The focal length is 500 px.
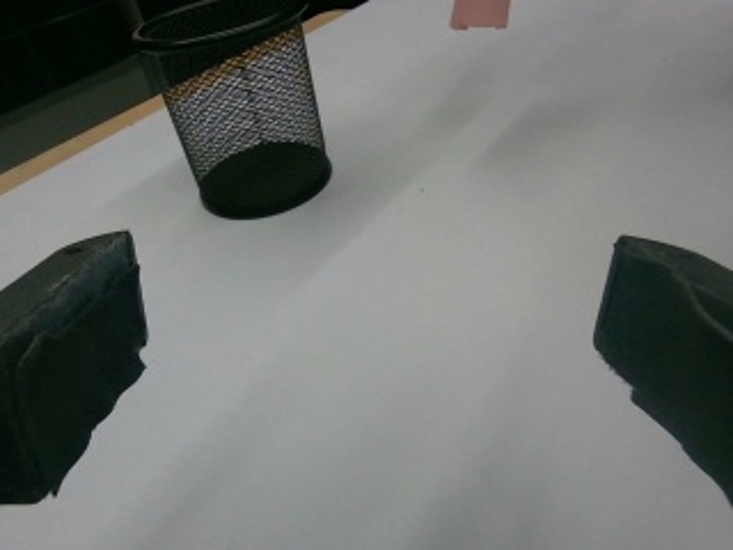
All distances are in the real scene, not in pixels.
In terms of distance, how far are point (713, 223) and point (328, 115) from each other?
0.830ft

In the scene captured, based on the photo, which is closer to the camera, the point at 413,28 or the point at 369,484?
the point at 369,484

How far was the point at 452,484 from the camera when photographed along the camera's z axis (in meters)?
0.150

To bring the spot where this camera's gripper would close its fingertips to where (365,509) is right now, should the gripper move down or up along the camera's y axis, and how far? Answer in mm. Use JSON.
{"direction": "down", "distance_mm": 63}

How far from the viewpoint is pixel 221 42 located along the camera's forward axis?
8.45 inches

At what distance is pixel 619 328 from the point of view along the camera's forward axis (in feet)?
0.296

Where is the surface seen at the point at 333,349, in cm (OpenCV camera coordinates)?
(-1.3, 2.9, 19.6)

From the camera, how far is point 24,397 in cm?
6.1

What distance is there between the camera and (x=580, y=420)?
0.531 feet

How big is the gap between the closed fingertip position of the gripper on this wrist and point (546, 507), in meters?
0.081

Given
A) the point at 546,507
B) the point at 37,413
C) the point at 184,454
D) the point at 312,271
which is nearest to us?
the point at 37,413

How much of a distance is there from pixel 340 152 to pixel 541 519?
24.7 centimetres

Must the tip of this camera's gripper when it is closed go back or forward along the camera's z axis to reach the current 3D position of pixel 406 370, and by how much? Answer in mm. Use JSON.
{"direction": "forward", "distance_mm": 71}

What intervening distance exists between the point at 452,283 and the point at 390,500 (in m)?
0.099

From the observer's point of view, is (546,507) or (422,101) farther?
(422,101)

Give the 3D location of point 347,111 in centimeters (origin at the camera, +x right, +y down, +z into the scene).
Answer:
(-1.5, -12.4, 37.5)

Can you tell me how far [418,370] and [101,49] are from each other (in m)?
1.911

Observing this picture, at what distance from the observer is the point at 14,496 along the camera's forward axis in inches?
2.50

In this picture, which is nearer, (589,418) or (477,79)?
(589,418)

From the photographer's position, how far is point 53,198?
333mm

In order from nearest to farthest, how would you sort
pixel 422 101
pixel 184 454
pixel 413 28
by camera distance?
pixel 184 454
pixel 422 101
pixel 413 28

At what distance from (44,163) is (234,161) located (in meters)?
0.266

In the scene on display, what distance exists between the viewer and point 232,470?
16.0cm

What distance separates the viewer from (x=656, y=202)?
245mm

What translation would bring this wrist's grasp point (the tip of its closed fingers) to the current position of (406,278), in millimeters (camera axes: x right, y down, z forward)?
(15, -5, 111)

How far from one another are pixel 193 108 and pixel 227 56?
35mm

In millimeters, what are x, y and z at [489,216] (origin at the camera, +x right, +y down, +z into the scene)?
(60, -29, 252)
